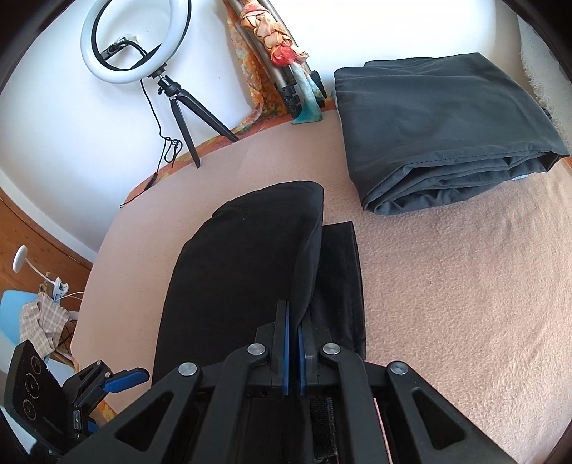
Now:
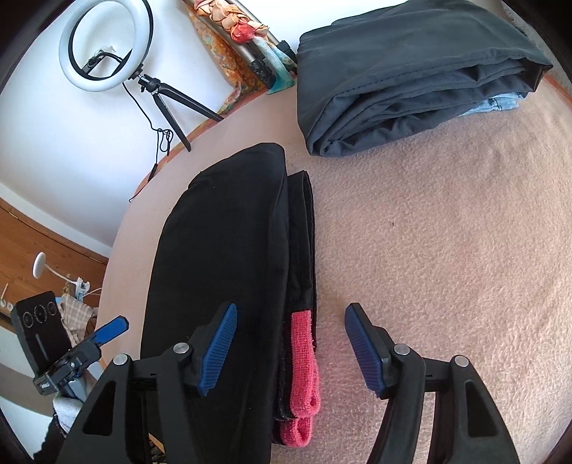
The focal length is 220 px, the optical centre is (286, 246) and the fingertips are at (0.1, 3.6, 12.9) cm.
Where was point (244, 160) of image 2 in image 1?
[279, 196]
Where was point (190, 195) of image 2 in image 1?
[215, 224]
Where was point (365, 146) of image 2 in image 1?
[411, 208]
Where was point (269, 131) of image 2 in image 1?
[298, 166]
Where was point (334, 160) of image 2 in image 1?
[375, 215]
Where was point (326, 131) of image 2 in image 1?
[385, 192]
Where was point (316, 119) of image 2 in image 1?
[380, 180]
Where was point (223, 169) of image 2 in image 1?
[255, 201]
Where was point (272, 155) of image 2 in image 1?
[310, 195]
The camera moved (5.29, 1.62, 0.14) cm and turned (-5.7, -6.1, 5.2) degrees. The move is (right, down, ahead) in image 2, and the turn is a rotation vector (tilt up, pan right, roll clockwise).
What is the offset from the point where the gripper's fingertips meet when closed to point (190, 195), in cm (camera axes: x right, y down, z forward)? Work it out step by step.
Same point in image 1: (215, 224)
Lens distortion: too large to triangulate
Estimated depth ≈ 19.9 cm
Right of the camera ≈ -9.5 cm
Down from the camera ≈ -5.1 cm
Offset = (right, down, depth) - fingertips = (-9.5, -5.1, 19.9) - (0.1, 3.6, 12.9) = (-9.6, -8.7, 7.0) cm
Between the fingers? no
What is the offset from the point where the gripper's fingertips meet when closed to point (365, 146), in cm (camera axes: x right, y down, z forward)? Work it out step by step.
Same point in image 1: (411, 208)
Lens distortion: too large to triangulate
Estimated depth ≈ 13.1 cm
Right of the camera ≈ 5.4 cm
Down from the camera ≈ -6.8 cm
Offset = (right, down, depth) - fingertips = (5.4, -6.8, 13.1) - (0.1, 3.6, 12.9) = (5.3, -10.4, 0.2) cm
Between the fingers? no
